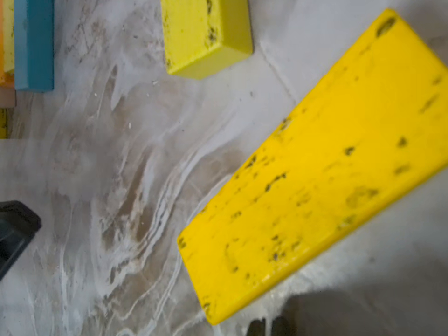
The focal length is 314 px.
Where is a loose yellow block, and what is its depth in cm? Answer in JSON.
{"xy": [337, 165], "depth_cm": 6.9}
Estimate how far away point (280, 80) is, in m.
0.096
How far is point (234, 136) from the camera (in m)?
0.108
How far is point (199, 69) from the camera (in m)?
0.107
